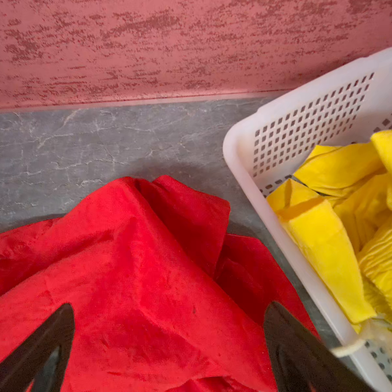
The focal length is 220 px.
Prompt: Nearer to the end effector: the red shorts @ (110, 289) or the white basket @ (297, 111)?
Response: Out of the white basket @ (297, 111) and the red shorts @ (110, 289), the TCP is closer to the red shorts.

